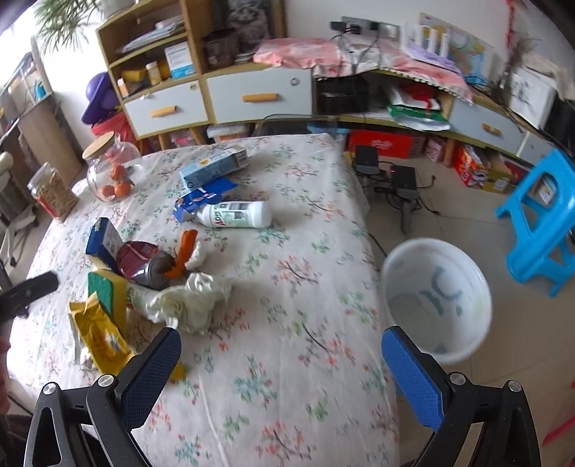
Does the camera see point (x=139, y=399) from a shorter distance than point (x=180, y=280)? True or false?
True.
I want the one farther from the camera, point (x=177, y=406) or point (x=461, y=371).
Point (x=461, y=371).
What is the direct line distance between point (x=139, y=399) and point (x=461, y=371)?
70.4 centimetres.
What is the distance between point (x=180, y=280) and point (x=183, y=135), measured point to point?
90.7 centimetres.
